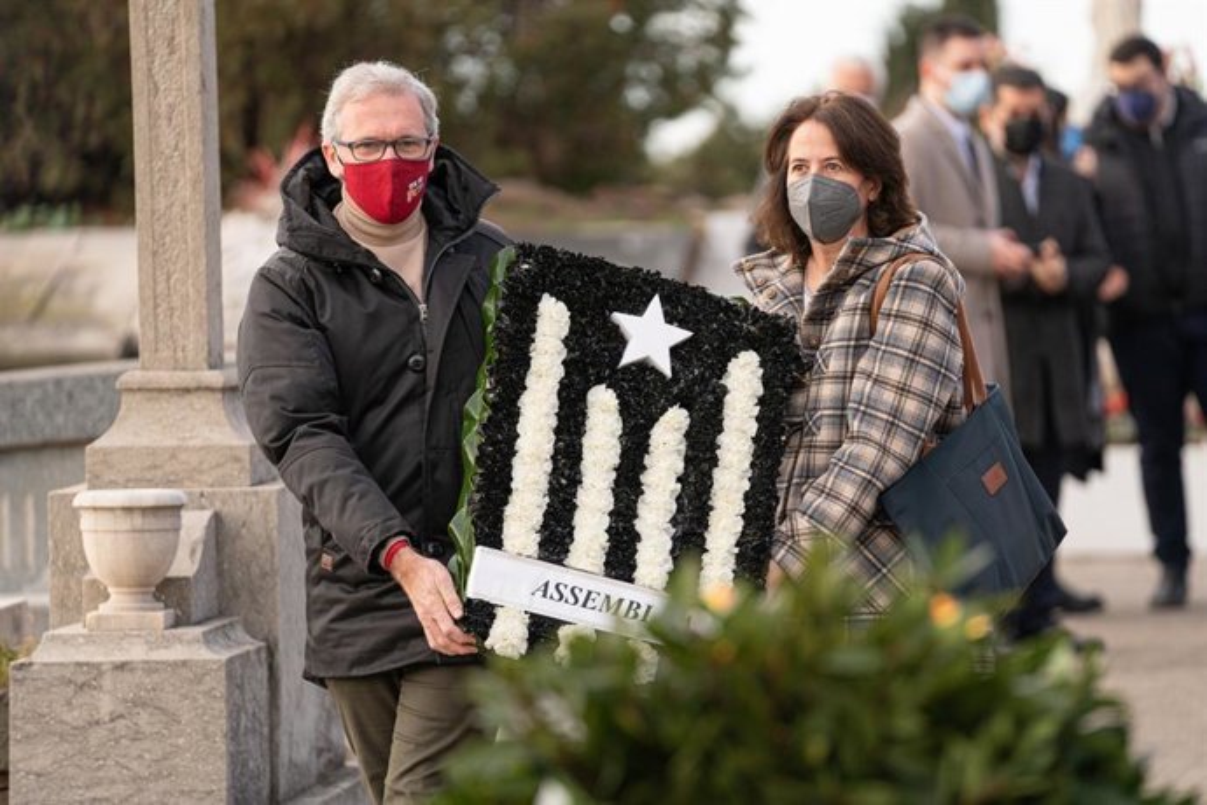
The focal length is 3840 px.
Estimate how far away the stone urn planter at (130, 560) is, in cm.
958.2
